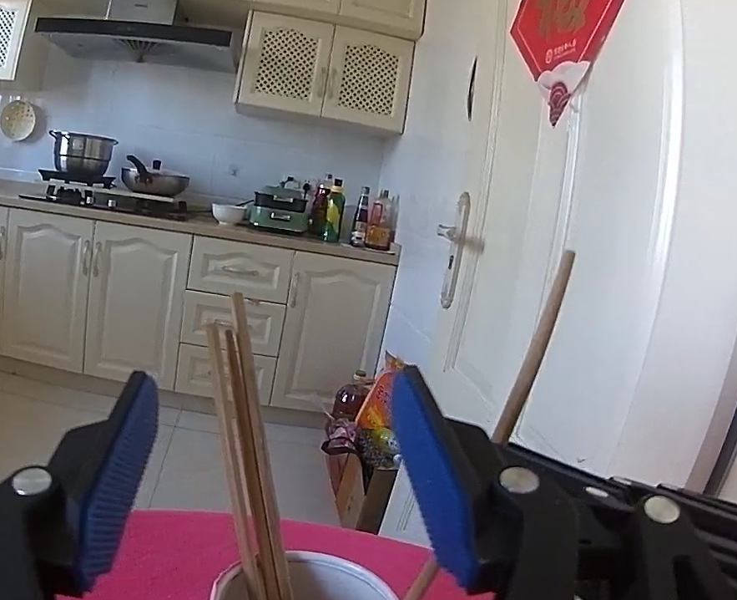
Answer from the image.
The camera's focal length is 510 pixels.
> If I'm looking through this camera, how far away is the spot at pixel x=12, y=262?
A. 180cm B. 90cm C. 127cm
A. 180cm
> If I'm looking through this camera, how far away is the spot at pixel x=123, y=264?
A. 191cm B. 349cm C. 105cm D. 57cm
A. 191cm
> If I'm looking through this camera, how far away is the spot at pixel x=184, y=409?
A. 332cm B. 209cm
B. 209cm
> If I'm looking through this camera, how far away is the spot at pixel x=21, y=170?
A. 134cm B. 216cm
B. 216cm
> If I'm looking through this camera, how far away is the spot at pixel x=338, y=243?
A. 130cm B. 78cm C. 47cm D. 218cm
D. 218cm
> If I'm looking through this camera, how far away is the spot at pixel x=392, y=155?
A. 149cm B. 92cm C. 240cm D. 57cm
C. 240cm
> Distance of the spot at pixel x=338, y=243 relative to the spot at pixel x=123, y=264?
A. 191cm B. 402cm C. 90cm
C. 90cm
